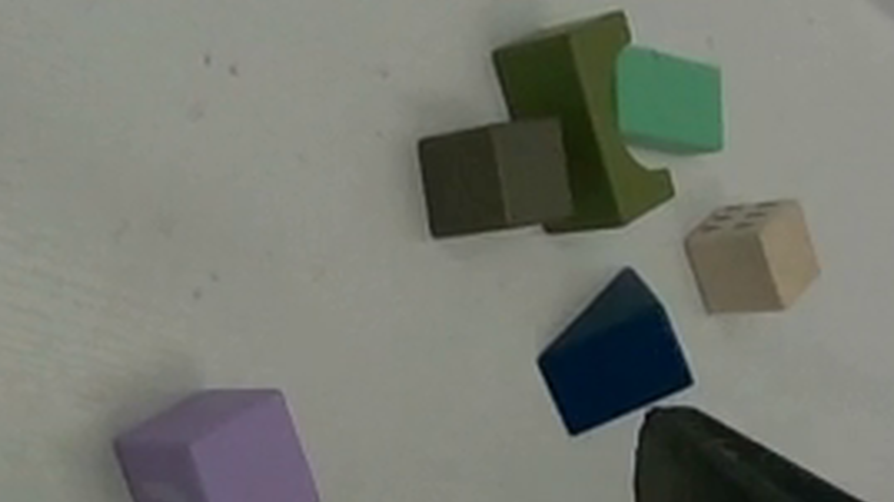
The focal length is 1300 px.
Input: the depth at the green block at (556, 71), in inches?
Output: ~14.8 in
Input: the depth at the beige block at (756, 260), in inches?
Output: ~17.0 in
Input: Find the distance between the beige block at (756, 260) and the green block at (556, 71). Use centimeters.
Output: ~11.0 cm
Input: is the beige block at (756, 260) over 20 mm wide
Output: Yes
